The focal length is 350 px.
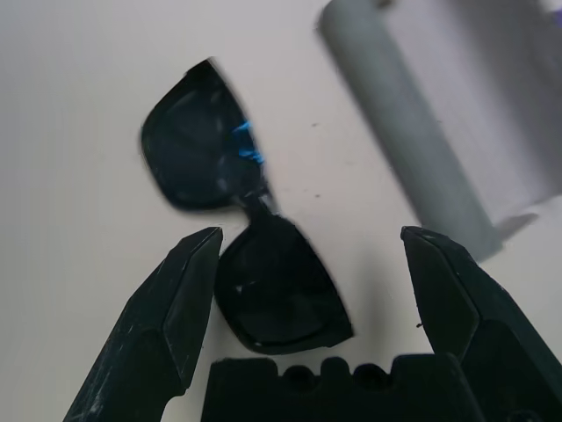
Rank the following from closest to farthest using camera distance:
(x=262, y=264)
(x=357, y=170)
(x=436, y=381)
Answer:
(x=436, y=381), (x=262, y=264), (x=357, y=170)

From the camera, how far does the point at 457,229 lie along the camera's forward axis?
176 millimetres

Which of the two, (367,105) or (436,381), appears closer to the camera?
(436,381)

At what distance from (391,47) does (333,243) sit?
0.341ft

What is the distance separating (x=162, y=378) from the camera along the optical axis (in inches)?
3.20

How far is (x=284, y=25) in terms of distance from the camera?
0.190m

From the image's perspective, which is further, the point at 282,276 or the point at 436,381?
the point at 282,276

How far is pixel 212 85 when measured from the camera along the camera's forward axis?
6.48 inches

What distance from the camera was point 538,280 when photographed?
21.2 centimetres

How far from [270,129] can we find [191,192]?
54 millimetres

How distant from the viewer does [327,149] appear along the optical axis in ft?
0.619

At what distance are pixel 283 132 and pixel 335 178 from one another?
0.037 meters

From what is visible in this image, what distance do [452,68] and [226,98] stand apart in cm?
14.3

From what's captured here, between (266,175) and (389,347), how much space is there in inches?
4.45

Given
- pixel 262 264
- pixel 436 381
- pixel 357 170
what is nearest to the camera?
pixel 436 381

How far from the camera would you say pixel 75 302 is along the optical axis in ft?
0.504

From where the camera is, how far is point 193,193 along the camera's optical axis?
0.534ft

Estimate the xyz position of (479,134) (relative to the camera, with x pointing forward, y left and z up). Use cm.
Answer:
(21.1, -12.4, 4.8)

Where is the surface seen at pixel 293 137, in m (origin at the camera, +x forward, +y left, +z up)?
(0.185, -0.009, 0.040)

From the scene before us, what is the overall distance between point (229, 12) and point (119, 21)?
2.19 inches

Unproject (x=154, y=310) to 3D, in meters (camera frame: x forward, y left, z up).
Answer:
(0.079, 0.028, -0.023)

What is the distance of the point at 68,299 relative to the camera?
153 mm
